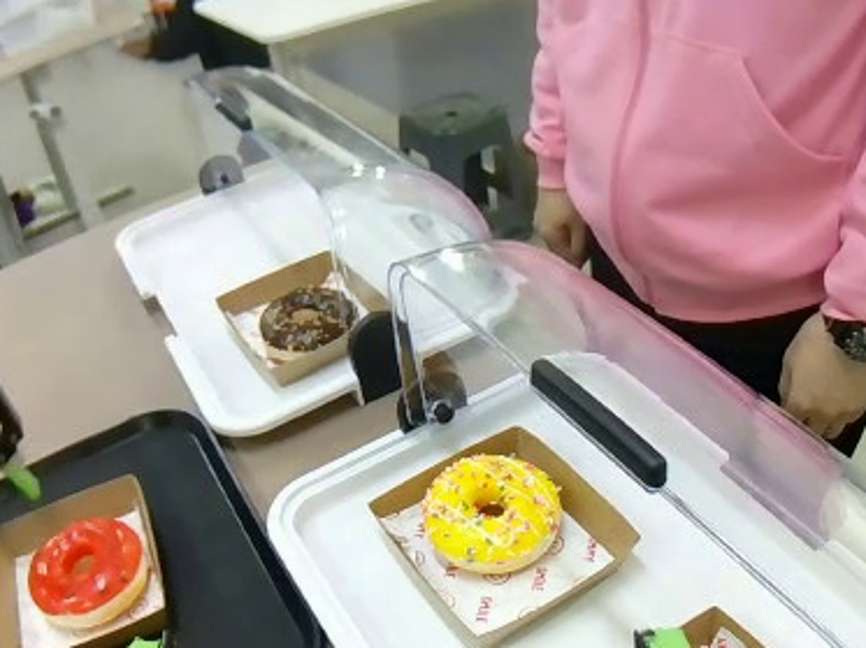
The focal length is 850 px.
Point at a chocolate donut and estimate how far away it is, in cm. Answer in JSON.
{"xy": [302, 321], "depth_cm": 74.2}
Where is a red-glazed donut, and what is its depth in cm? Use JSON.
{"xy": [91, 572], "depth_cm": 56.5}
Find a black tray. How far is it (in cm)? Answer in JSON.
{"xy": [251, 642], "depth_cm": 53.8}
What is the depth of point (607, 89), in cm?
61.0
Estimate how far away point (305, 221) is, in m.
0.925
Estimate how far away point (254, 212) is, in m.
0.974
